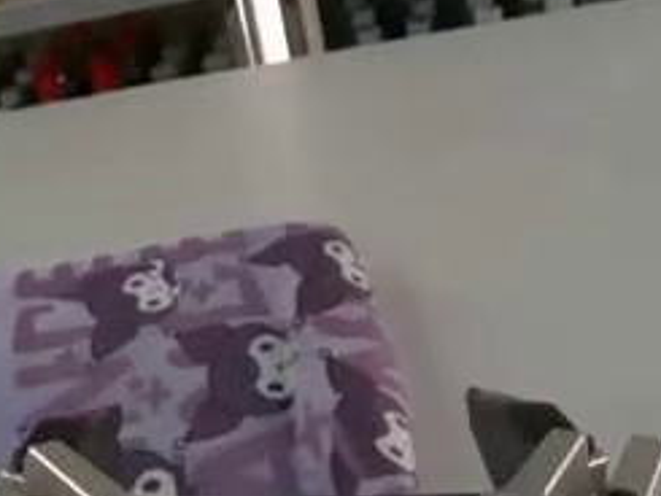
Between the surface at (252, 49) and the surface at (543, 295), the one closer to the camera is the surface at (543, 295).
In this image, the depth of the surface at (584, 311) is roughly 13 in.
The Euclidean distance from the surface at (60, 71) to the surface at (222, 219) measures 33 in.
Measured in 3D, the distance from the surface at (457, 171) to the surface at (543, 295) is 4 in.
